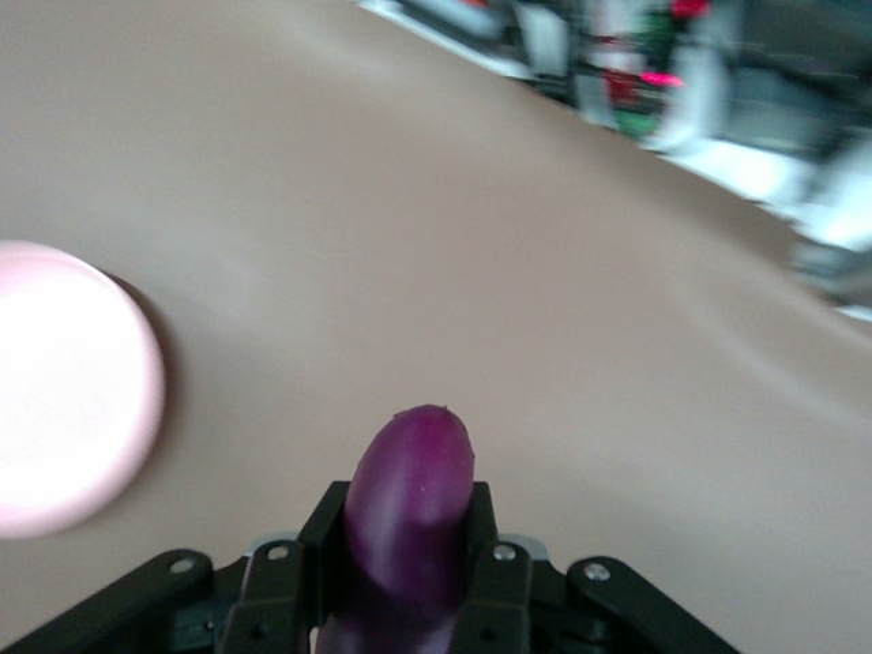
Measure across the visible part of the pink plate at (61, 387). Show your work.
True span ≈ 18.9 cm
Opposite edges: (83, 262), (83, 521)
Apparent span = 521 − 262 = 259 px
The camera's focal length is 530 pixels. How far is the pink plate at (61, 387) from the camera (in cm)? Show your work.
Distance = focal length × true span ÷ apparent span = 530 × 18.9 ÷ 259 = 38.7 cm
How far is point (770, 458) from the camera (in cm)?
42.1
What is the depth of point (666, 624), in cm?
9.2
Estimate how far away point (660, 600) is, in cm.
10.0
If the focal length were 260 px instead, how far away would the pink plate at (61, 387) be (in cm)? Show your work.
Distance = focal length × true span ÷ apparent span = 260 × 18.9 ÷ 259 = 19.0 cm
